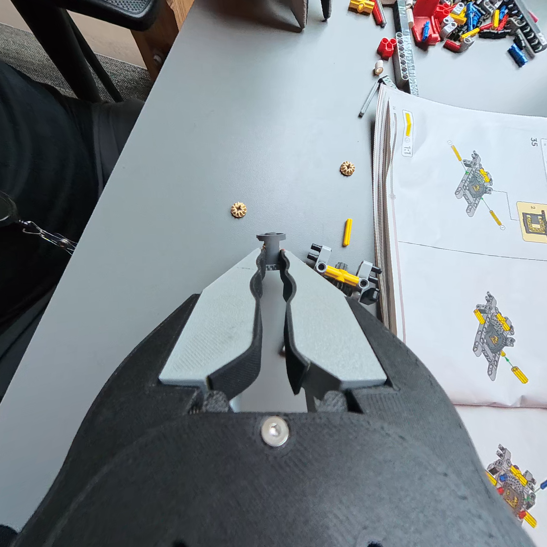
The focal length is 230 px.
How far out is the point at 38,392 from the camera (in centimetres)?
15.6

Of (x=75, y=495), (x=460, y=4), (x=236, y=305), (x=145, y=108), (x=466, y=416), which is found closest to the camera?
(x=75, y=495)

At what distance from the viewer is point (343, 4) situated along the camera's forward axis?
238mm

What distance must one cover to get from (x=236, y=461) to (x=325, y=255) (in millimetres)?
150

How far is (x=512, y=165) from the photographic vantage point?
0.718 feet

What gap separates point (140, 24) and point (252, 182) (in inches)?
8.94

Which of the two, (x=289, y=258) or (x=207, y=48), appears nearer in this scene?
(x=289, y=258)

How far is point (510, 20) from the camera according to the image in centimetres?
24.4

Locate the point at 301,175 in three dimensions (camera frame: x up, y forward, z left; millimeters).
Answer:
(86, 202, -24)

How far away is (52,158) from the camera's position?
23.6cm

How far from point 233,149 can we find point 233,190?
0.04 metres

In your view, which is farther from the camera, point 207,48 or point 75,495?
point 207,48

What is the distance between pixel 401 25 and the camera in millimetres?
230

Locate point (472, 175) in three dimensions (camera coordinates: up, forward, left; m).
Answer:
(0.090, 0.212, -0.184)

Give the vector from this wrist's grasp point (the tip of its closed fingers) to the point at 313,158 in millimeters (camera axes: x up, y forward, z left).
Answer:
(89, 53, -36)

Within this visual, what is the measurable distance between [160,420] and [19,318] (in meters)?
0.32

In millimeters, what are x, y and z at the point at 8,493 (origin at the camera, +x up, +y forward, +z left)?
(-139, 145, 167)

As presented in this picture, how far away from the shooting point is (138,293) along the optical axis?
0.17 metres

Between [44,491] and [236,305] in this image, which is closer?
[236,305]

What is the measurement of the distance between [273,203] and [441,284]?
15.2 cm

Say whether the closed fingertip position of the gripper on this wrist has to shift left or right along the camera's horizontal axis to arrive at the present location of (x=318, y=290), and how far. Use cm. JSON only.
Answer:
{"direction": "right", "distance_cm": 2.0}

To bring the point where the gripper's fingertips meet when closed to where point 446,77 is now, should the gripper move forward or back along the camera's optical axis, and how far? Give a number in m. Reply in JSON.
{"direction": "forward", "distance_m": 0.080}

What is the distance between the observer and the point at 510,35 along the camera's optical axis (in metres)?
0.25

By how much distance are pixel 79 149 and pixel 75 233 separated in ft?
0.34

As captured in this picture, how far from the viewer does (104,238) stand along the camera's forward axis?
178mm

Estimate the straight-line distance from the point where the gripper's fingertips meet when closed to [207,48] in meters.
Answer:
0.22

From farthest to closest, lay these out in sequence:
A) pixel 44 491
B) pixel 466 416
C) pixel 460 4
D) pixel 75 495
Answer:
pixel 460 4 → pixel 466 416 → pixel 44 491 → pixel 75 495
